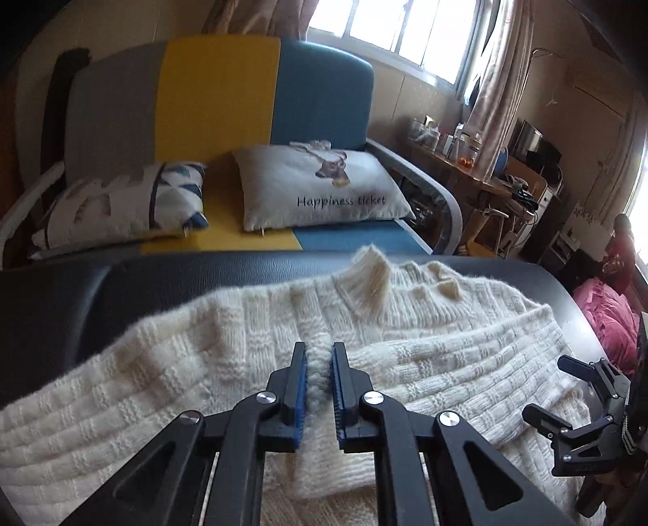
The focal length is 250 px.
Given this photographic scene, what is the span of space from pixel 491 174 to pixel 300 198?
1.395 meters

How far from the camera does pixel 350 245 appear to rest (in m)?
0.620

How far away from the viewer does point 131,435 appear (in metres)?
0.087

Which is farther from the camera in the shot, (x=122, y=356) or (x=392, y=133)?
(x=392, y=133)

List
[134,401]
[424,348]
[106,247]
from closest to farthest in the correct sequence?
[134,401], [424,348], [106,247]

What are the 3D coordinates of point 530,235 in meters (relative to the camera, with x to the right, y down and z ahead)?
(1.999, -0.450, 1.700)

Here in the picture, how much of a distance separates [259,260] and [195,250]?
0.337 meters

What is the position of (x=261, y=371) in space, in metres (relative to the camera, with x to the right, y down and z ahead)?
(-0.034, 0.052, 0.138)

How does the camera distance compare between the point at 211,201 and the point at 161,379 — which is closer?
the point at 161,379

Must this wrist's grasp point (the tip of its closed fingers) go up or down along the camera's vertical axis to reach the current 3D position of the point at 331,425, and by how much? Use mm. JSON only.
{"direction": "down", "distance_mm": 39}

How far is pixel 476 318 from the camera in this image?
22.0cm

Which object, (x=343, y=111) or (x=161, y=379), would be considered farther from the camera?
(x=343, y=111)

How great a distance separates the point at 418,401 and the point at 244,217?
554 mm

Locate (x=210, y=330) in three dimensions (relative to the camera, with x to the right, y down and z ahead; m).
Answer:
(-0.068, 0.030, 0.144)

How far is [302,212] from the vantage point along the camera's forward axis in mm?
611

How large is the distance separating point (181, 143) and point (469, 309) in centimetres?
82.6

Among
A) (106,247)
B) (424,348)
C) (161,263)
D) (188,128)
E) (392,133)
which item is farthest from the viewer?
(392,133)

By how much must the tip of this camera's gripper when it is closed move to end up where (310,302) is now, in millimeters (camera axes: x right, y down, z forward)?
(-6, -20, 54)

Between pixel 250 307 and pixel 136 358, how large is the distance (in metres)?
0.084

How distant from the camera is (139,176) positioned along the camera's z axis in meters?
0.472

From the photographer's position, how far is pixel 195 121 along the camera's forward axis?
22.45 inches

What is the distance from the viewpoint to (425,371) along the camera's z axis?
158 millimetres

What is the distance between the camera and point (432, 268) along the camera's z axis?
0.259m

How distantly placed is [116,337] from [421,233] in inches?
49.41

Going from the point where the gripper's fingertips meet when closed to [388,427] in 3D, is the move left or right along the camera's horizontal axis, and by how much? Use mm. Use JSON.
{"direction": "right", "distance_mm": 20}

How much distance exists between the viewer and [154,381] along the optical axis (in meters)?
0.112

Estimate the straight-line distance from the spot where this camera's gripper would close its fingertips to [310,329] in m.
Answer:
0.041
